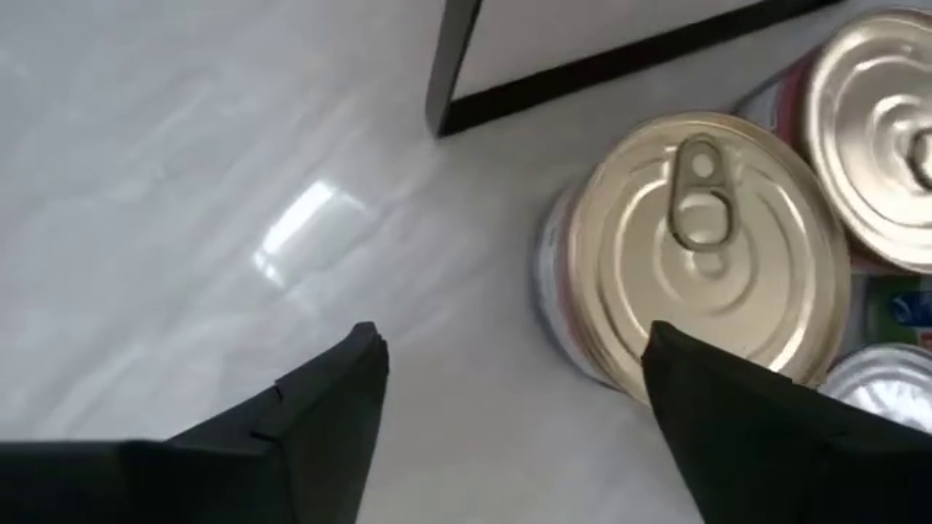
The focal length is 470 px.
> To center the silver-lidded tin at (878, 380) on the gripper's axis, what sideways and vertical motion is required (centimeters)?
Right by 10.8 centimeters and down by 2.2 centimeters
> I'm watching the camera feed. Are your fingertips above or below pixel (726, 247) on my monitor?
Below
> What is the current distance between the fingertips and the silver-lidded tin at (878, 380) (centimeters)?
11.2 centimeters
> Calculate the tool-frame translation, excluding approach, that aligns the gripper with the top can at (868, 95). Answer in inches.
Right by 4.4 inches and up by 2.2 inches
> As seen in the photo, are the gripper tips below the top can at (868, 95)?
Yes
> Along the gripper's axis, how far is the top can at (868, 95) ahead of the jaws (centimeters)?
5.6 centimeters
